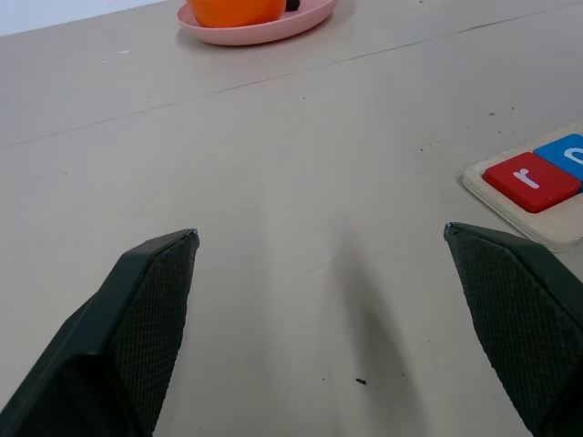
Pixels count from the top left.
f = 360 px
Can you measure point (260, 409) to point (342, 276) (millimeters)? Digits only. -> 63
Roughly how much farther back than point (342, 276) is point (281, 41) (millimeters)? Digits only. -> 194
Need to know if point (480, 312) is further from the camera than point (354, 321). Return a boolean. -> False
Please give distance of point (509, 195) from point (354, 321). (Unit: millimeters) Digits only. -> 99
